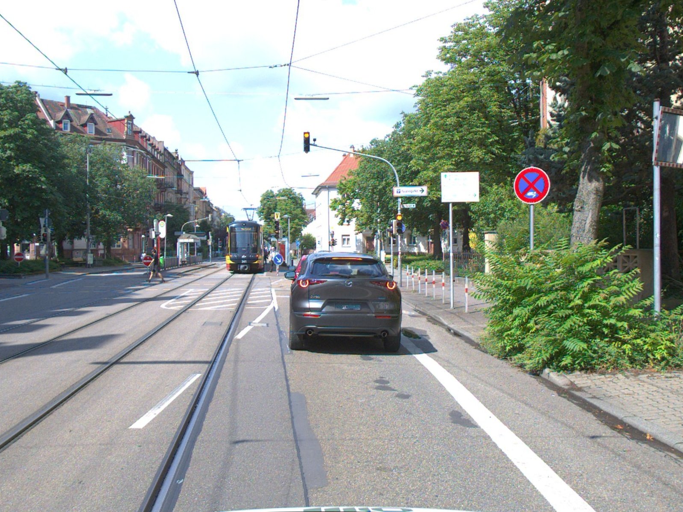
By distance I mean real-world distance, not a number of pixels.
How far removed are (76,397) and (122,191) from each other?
6797 centimetres

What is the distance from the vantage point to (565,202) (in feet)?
59.7

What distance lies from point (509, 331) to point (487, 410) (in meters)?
3.10

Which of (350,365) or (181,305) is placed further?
(181,305)

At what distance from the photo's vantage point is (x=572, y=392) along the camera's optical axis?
8324mm

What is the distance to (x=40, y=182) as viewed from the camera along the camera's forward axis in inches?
1908

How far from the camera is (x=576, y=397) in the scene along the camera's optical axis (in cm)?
797

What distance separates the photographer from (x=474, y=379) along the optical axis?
8781 mm

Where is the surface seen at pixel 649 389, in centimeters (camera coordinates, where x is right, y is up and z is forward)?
(355, -147, 807)

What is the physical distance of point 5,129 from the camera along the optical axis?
4828 cm

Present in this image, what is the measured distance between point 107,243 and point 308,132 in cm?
5174

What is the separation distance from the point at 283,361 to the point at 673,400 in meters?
4.98

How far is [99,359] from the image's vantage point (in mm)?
9586

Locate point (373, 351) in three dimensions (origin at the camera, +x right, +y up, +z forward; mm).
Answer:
(501, -1425, 10823)

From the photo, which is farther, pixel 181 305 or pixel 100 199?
pixel 100 199

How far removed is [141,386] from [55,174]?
4769 cm

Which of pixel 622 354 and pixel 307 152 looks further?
pixel 307 152

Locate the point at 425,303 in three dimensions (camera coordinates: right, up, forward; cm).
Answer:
(249, -133, 2054)

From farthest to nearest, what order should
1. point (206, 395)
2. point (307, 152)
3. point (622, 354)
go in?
point (307, 152), point (622, 354), point (206, 395)

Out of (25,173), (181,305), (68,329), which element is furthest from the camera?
(25,173)

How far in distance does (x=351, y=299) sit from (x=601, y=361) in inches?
142

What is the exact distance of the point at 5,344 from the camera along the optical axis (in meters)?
11.5

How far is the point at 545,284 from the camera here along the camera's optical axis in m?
9.61
